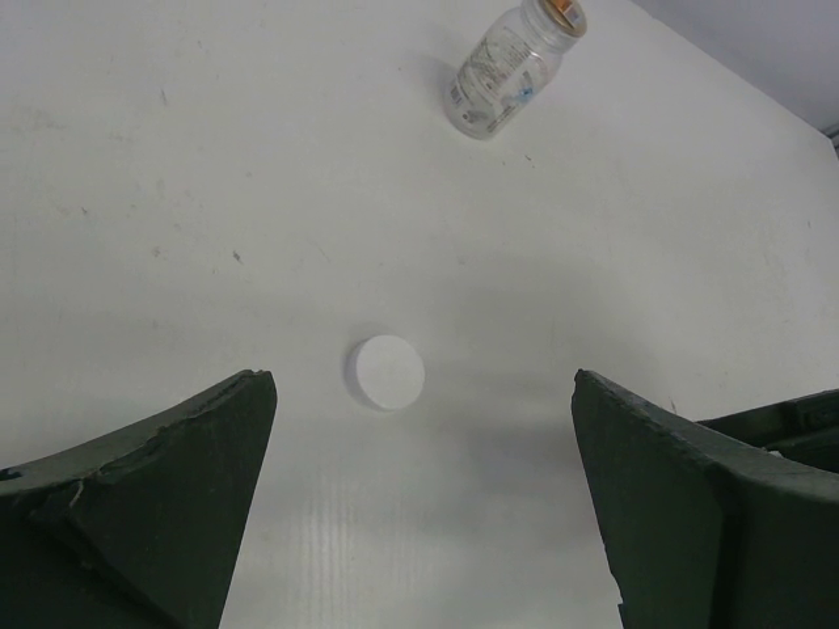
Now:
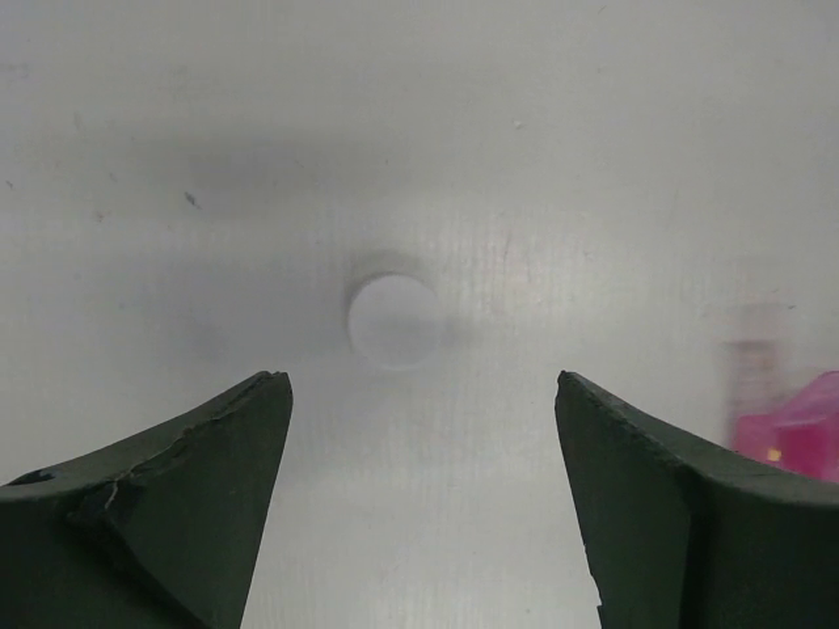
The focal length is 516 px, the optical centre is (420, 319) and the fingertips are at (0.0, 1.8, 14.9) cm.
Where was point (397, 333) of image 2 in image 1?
[392, 377]
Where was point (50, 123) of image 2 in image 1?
[139, 180]
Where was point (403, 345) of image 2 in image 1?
[397, 387]
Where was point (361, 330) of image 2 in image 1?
[364, 373]
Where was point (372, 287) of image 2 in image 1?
[374, 340]
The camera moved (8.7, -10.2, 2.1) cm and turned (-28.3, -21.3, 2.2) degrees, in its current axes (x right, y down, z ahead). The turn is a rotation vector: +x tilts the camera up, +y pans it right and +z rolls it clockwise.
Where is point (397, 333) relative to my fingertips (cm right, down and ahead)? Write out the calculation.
Match in image 1: (392, 377)
Lens distortion: small
With the camera's turn undone = (392, 377) rotated by (28.3, 21.3, -2.2) degrees = (596, 101)
Parallax in y = 101 − 333 = -232 px
Pixels from centre = 101 − 319 = -218 px
Depth = (focal length × move down − pixels from centre × move ahead) ÷ parallax = (516 × (-10.2) − (-218) × 2.1) ÷ (-232) = (-5263.2 − (-457.8)) ÷ (-232) = -4805.4 ÷ (-232) = 20.7 cm
Right of the camera = (x − centre x) × depth ÷ focal length = (397 − 420) × 20.7 ÷ 516 = -0.9 cm
Down from the camera = (y − centre y) × depth ÷ focal length = (333 − 319) × 20.7 ÷ 516 = 0.6 cm
Offset = (right, down, depth) − fingertips = (-0.9, 0.6, 20.7) − (0.0, 1.8, 14.9) = (-0.9, -1.2, 5.8) cm
Between the fingers? no
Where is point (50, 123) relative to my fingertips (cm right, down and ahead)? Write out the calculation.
Match in image 1: (139, 180)
Lens distortion: small
With the camera's turn undone = (139, 180) rotated by (28.3, 21.3, -2.2) degrees = (302, -109)
Parallax in x = 302 − 50 = 252 px
Pixels from centre = 302 − 420 = -118 px
Depth = (focal length × move right − pixels from centre × move ahead) ÷ parallax = (516 × 8.7 − (-118) × 2.1) ÷ 252 = (4489.2 − (-247.8)) ÷ 252 = 4737 ÷ 252 = 18.8 cm
Right of the camera ≈ -13.7 cm
Down from the camera ≈ -7.2 cm
Offset = (right, down, depth) − fingertips = (-13.7, -7.2, 18.8) − (0.0, 1.8, 14.9) = (-13.7, -9.0, 3.9) cm
Between the fingers? no
